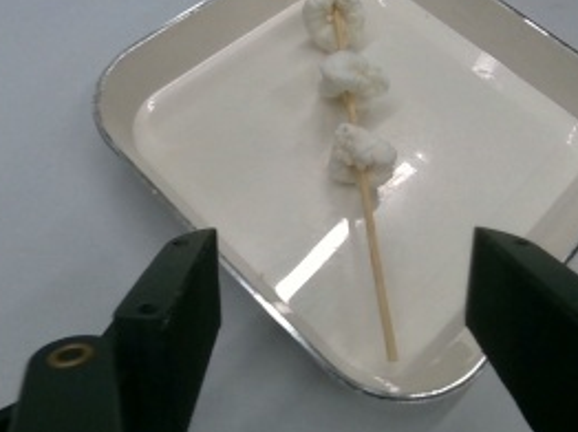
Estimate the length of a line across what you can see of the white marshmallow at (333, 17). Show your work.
Real size: about 2.4 cm
Endpoints: (308, 30), (361, 4)
Apparent size = sqrt((361 - 308)^2 + (30 - 4)^2) = 59 px
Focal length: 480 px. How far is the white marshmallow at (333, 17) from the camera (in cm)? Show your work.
Distance from the camera = focal length * real size / apparent size = 480 * 2.4 / 59 = 19.5 cm
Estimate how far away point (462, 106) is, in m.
0.18
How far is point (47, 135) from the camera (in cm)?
16.9
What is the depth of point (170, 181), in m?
0.16
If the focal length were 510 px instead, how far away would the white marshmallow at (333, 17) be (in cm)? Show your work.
Distance from the camera = focal length * real size / apparent size = 510 * 2.4 / 59 = 20.7 cm
